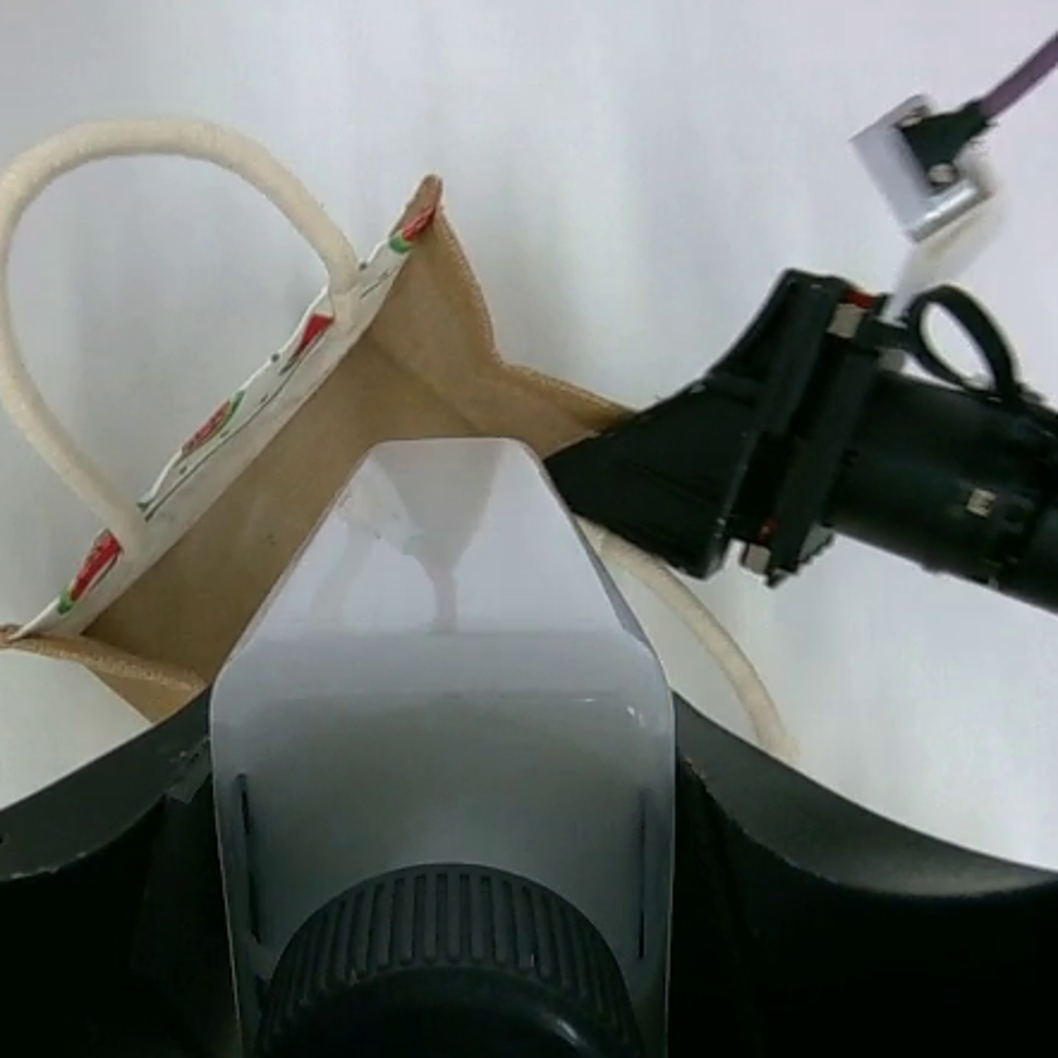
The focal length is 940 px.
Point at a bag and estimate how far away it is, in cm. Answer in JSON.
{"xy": [388, 360], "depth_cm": 47.5}
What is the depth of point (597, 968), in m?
0.083
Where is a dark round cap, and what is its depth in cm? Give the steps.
Location: (448, 989)
Edge pixels: (269, 993), (625, 993)
Apparent size = 625 - 269 = 356 px
Actual size ≈ 3.2 cm
Depth = focal length · actual size / apparent size = 940 · 3.2 / 356 = 8.4 cm
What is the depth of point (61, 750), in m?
0.432
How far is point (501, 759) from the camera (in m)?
0.095
